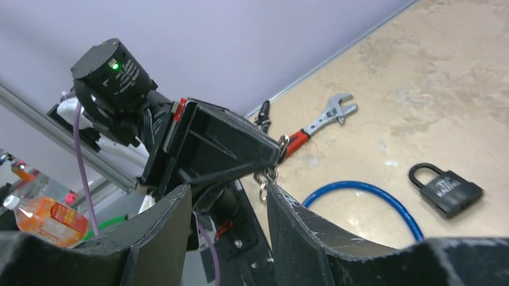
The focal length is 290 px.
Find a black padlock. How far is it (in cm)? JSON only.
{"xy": [449, 193], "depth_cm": 39.4}
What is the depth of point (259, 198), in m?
0.590
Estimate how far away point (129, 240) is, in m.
0.073
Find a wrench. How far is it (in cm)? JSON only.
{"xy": [334, 113], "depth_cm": 60.5}
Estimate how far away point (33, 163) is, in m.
0.930
